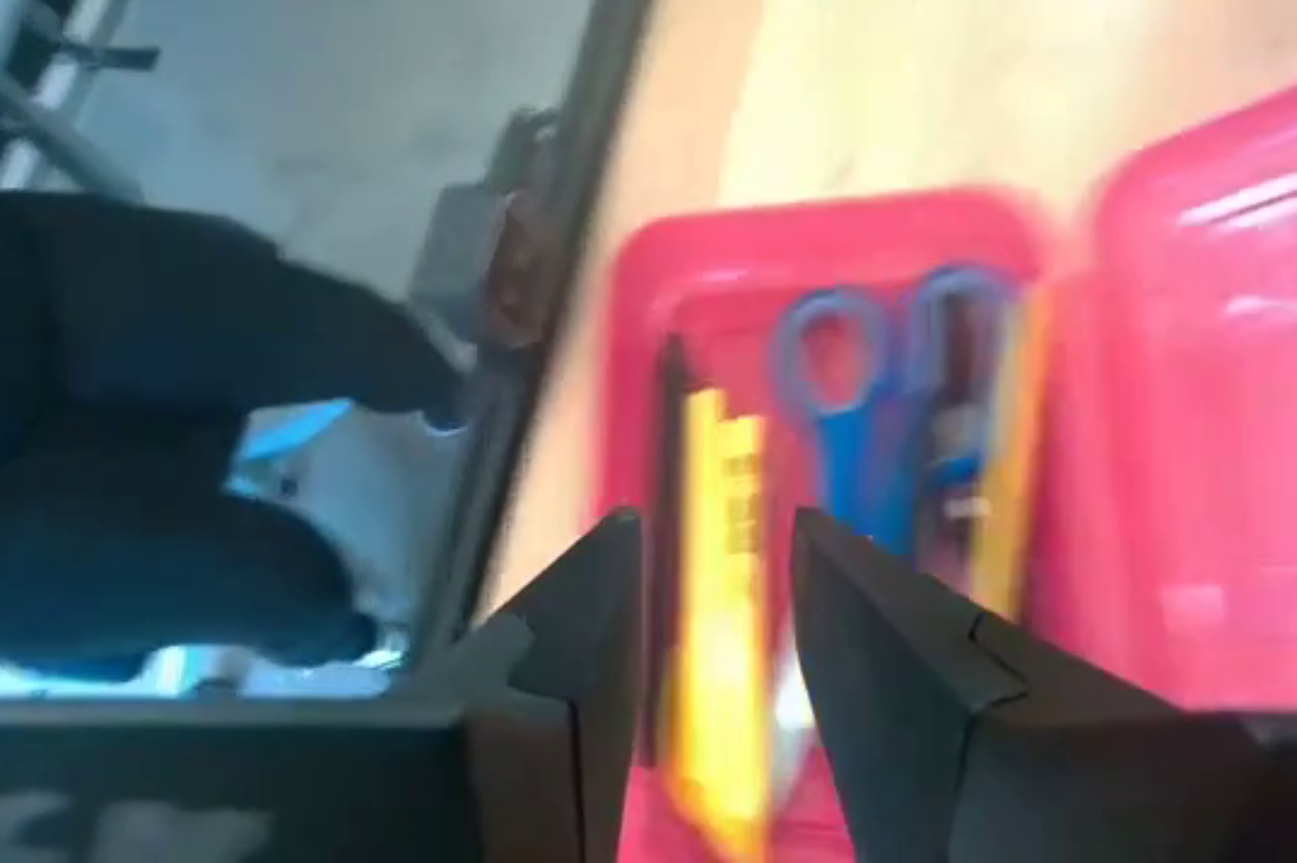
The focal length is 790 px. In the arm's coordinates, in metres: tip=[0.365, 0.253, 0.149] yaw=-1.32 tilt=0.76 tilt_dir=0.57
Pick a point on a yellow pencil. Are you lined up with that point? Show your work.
Yellow pencil: at (712, 596)
Where the gripper would land if lowered straight down: (801, 647)
Error right in the picture ≈ -0.025 m
Error up in the picture ≈ 0.015 m
Picture right, in the arm's axes = (cos(yaw), sin(yaw)) = (cos(-1.32), sin(-1.32)) = (0.248, -0.969)
Picture up, in the arm's axes = (-sin(yaw), cos(yaw)) = (0.969, 0.248)
Move = error right × picture right + error up × picture up = -0.025 × (0.248, -0.969) + 0.015 × (0.969, 0.248) = (0.008, 0.028) m
Target = tip + move = (0.365, 0.253) + (0.008, 0.028) = (0.373, 0.281) m
Distance to move = √(0.008² + 0.028²) = 0.029 m
Lined up (within 0.02 m)? 0.029 ≥ 0.02, so no
